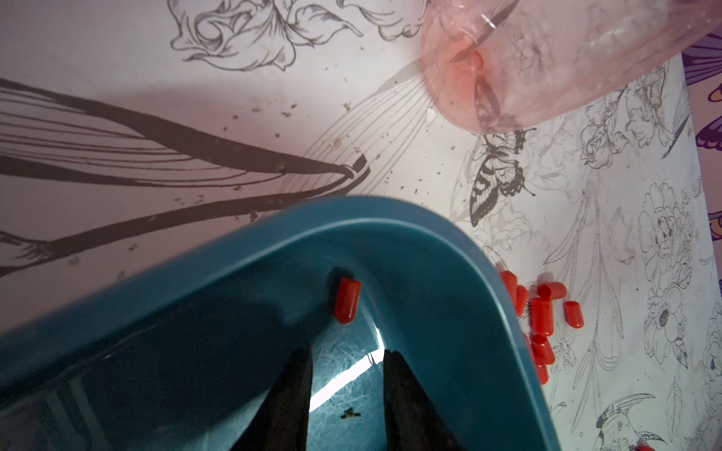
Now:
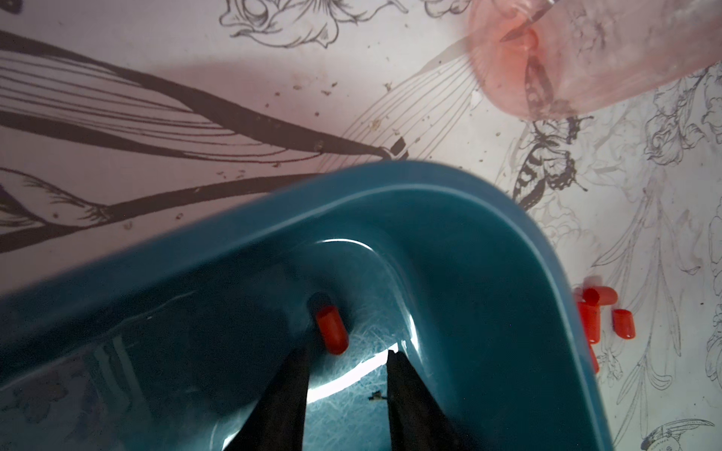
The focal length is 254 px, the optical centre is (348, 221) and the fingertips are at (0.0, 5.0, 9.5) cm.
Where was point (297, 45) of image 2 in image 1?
[254, 68]
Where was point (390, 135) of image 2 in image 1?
[352, 153]
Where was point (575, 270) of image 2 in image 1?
[530, 269]
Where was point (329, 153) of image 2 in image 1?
[291, 173]
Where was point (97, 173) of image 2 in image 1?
[35, 208]
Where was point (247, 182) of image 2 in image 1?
[207, 207]
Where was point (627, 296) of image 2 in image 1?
[575, 289]
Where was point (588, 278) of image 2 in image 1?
[541, 275]
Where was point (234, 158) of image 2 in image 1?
[192, 183]
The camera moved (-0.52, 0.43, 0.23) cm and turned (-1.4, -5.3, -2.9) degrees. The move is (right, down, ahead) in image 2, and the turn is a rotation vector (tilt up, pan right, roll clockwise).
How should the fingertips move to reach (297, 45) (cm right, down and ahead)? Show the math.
Same point in image 1: (254, 68)
Lens distortion: small, but non-square pixels can throw off triangulation
Estimated depth ≈ 10.6 cm
Right of the camera ≈ -2.1 cm
Down from the camera ≈ -6.9 cm
Offset = (right, down, depth) − fingertips = (-2.1, -6.9, 10.6) − (0.0, 5.0, 9.5) = (-2.1, -11.9, 1.1) cm
Would closing now pinch that exact spot? no
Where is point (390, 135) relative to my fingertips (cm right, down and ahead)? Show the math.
Same point in image 1: (352, 153)
Lens distortion: small, but non-square pixels can throw off triangulation
Estimated depth ≈ 12.0 cm
Right of the camera ≈ 2.0 cm
Down from the camera ≈ -3.8 cm
Offset = (right, down, depth) − fingertips = (2.0, -3.8, 12.0) − (0.0, 5.0, 9.5) = (2.0, -8.8, 2.5) cm
Would closing now pinch that exact spot? no
